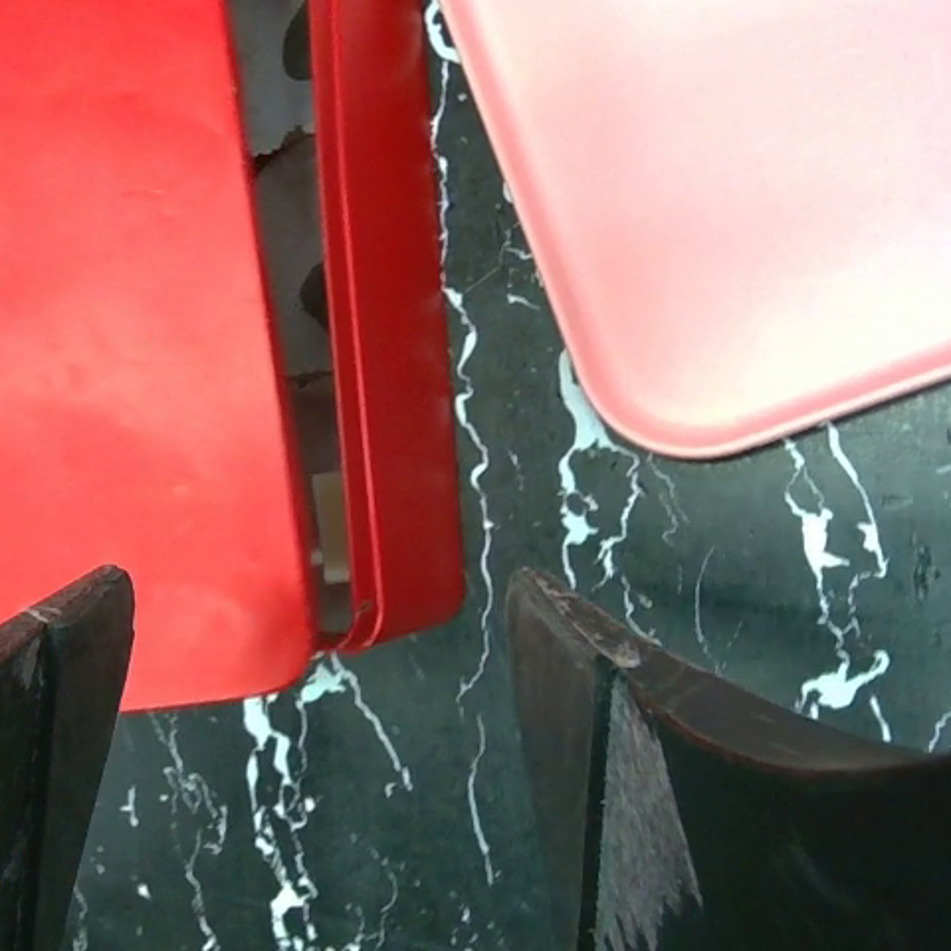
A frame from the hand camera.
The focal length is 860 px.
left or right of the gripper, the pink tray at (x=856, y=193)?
Right.

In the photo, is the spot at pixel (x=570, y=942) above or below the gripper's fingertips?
Below.

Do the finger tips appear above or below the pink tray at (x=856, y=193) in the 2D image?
Below.

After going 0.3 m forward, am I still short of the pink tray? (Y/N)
N.

